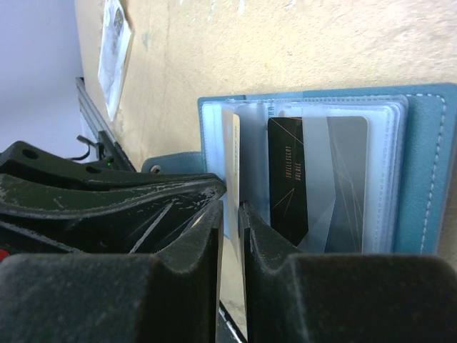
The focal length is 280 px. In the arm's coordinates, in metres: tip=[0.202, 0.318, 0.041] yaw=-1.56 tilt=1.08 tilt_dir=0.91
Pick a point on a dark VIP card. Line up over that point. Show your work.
Dark VIP card: at (286, 150)
Spot straight below the gripper: (272, 193)
Offset right in the image: about 0.023 m
Offset up in the image: about 0.033 m
Image right, in the arm's axes = (cos(yaw), sin(yaw)) = (cos(-1.56), sin(-1.56)) = (0.011, -1.000)
Image up, in the arm's axes = (-sin(yaw), cos(yaw)) = (1.000, 0.011)
Move = offset right * image right + offset up * image up = 0.023 * (0.011, -1.000) + 0.033 * (1.000, 0.011) = (0.033, -0.023) m
Goal = tip + move = (0.202, 0.318) + (0.033, -0.023) = (0.235, 0.295) m
Length of the move = sqrt(0.033^2 + (-0.023)^2) = 0.040 m
Lined up to begin with (within 0.02 m)? 0.040 >= 0.02, so no
